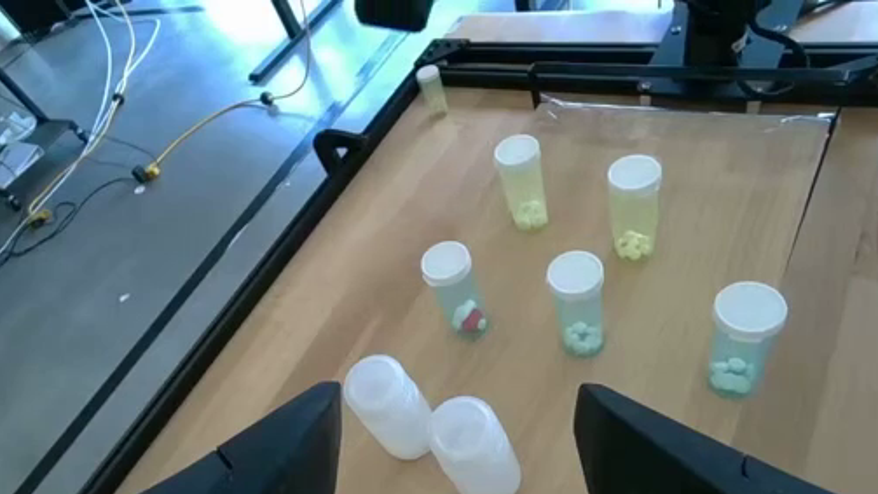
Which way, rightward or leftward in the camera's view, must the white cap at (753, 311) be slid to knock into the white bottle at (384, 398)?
leftward
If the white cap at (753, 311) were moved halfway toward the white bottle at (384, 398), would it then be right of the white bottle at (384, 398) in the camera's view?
yes
